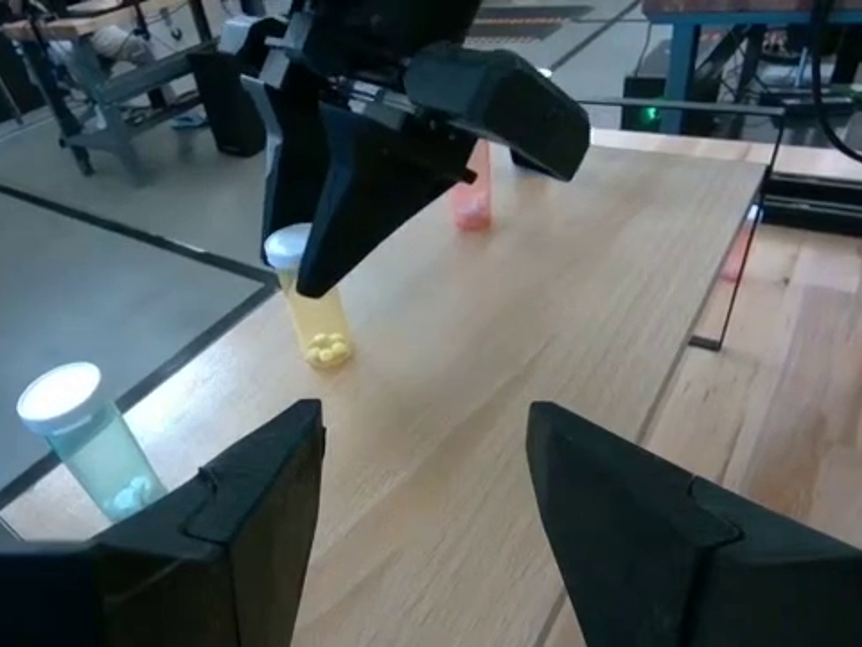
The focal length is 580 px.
Query: Tell me the along-axis distance from the gripper's tips to the yellow medicine bottle near column 320, row 333. Answer in centimetres. Roughly is fine.
Result: 15cm more.
Query: Relative to the gripper, how far over to the left or right is the yellow medicine bottle near column 320, row 333? Answer in centimetres. Roughly is fine.
Result: 4cm to the left, more or less.
